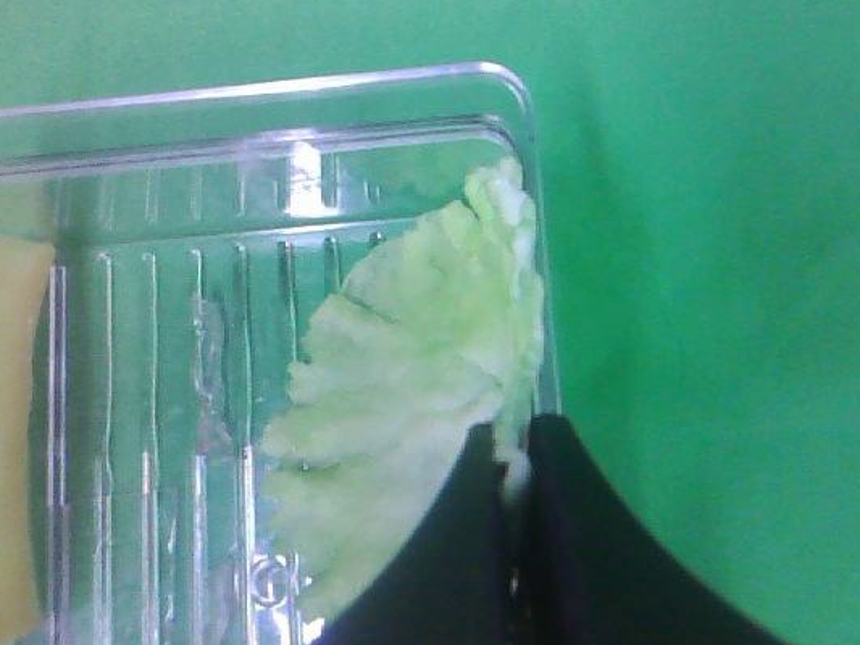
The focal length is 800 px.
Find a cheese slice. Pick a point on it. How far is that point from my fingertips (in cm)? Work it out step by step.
Where the fingertips would meet: at (506, 478), depth ≈ 12.0 cm
Cheese slice: at (18, 262), depth ≈ 18.5 cm
Ahead = object depth − fingertip depth = 18.5 − 12.0 = 6.5 cm
Right of the fingertips ≈ -11.1 cm
Down from the fingertips ≈ -3.3 cm
Distance = √(ahead² + right² + down²) = √(6.5² + (-11.1)² + (-3.3)²) = 13.3 cm
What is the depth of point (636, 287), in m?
0.188
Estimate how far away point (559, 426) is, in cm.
11.4
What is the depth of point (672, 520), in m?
0.181
